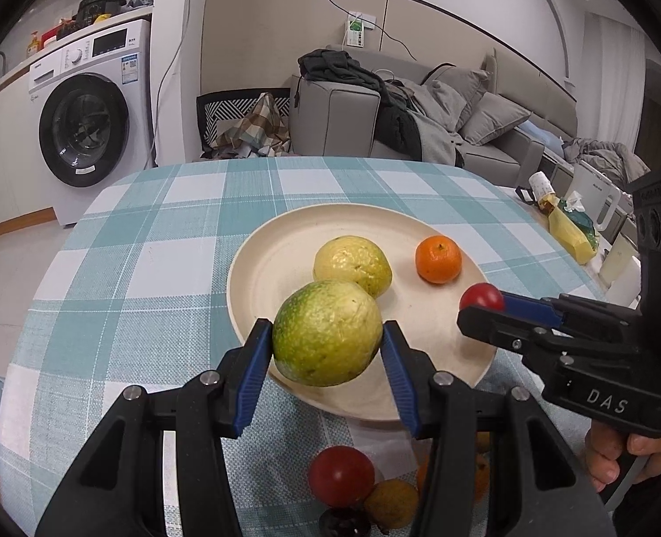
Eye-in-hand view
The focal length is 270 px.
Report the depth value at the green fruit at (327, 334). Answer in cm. 9.8 centimeters.
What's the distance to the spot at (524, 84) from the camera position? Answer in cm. The camera is 134.0 centimeters from the spot at (524, 84).
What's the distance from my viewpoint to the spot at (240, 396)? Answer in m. Roughly 0.073 meters from the viewpoint.
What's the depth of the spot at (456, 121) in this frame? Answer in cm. The spot at (456, 121) sits about 103.6 centimeters away.
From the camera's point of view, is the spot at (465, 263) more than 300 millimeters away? Nope.
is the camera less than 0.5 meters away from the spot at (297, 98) Nope.
